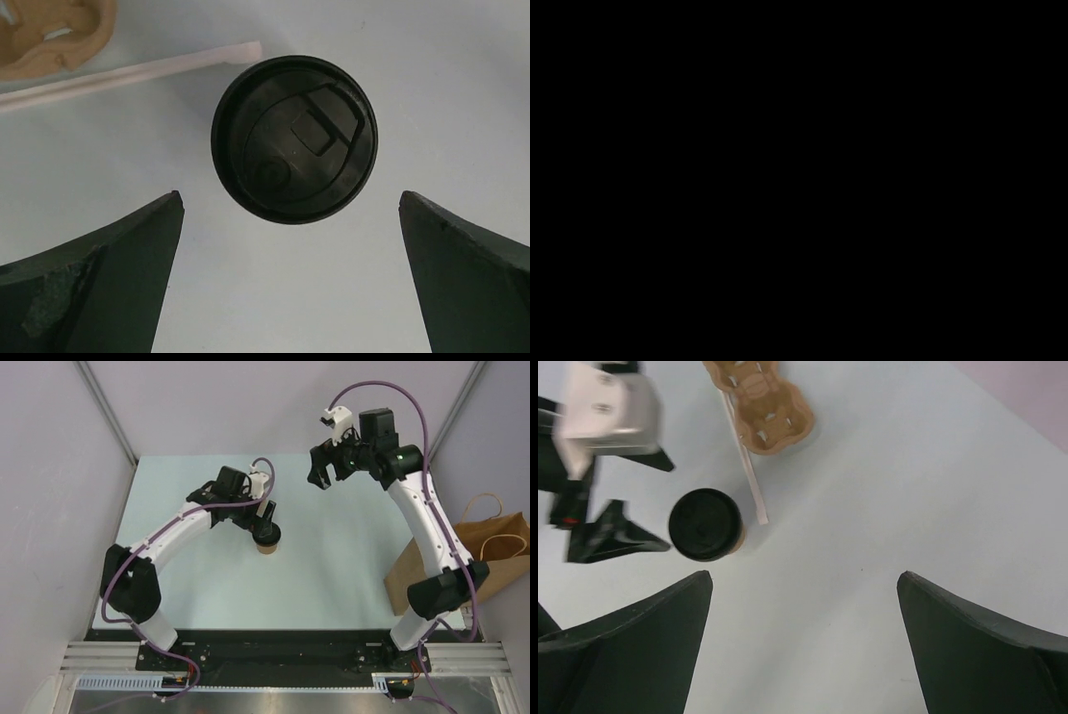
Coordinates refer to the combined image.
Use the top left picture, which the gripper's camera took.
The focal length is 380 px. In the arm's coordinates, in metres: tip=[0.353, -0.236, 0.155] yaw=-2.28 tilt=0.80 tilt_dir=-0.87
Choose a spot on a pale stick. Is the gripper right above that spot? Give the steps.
Pale stick: pixel (128, 77)
Where the gripper would land: (279, 187)
Error right in the picture ≈ -0.092 m
Error up in the picture ≈ 0.062 m
Picture right, in the arm's axes = (cos(yaw), sin(yaw)) = (cos(-2.28), sin(-2.28)) = (-0.651, -0.759)
Picture up, in the arm's axes = (-sin(yaw), cos(yaw)) = (0.759, -0.651)
Move = error right × picture right + error up × picture up = -0.092 × (-0.651, -0.759) + 0.062 × (0.759, -0.651) = (0.107, 0.029) m
New position = tip + move = (0.353, -0.236) + (0.107, 0.029) = (0.460, -0.207) m
Length of the move = √(0.107² + 0.029²) = 0.111 m
Lined up (within 0.02 m)? 0.111 ≥ 0.02, so no
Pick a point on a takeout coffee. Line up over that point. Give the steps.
Takeout coffee: pixel (293, 139)
Where the gripper would land: (279, 187)
Error right in the picture ≈ 0.007 m
Error up in the picture ≈ 0.023 m
Picture right, in the arm's axes = (cos(yaw), sin(yaw)) = (cos(-2.28), sin(-2.28)) = (-0.651, -0.759)
Picture up, in the arm's axes = (-sin(yaw), cos(yaw)) = (0.759, -0.651)
Move = error right × picture right + error up × picture up = 0.007 × (-0.651, -0.759) + 0.023 × (0.759, -0.651) = (0.013, -0.020) m
New position = tip + move = (0.353, -0.236) + (0.013, -0.020) = (0.366, -0.256) m
Length of the move = √(0.013² + (-0.020)²) = 0.024 m
Lined up before moving (within 0.02 m)? 0.024 ≥ 0.02, so no
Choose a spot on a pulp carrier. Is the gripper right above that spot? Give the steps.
Pulp carrier: pixel (40, 10)
Where the gripper would land: (279, 187)
Error right in the picture ≈ -0.145 m
Error up in the picture ≈ 0.105 m
Picture right, in the arm's axes = (cos(yaw), sin(yaw)) = (cos(-2.28), sin(-2.28)) = (-0.651, -0.759)
Picture up, in the arm's axes = (-sin(yaw), cos(yaw)) = (0.759, -0.651)
Move = error right × picture right + error up × picture up = -0.145 × (-0.651, -0.759) + 0.105 × (0.759, -0.651) = (0.174, 0.042) m
New position = tip + move = (0.353, -0.236) + (0.174, 0.042) = (0.527, -0.194) m
Length of the move = √(0.174² + 0.042²) = 0.179 m
Lined up (within 0.02 m)? 0.179 ≥ 0.02, so no
